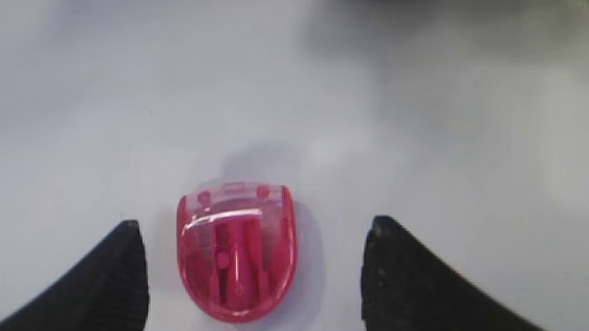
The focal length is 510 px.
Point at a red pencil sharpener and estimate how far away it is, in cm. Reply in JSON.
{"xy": [236, 227], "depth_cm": 15.7}
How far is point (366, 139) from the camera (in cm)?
18.1
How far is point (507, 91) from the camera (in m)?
0.18
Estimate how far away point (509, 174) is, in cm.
17.6
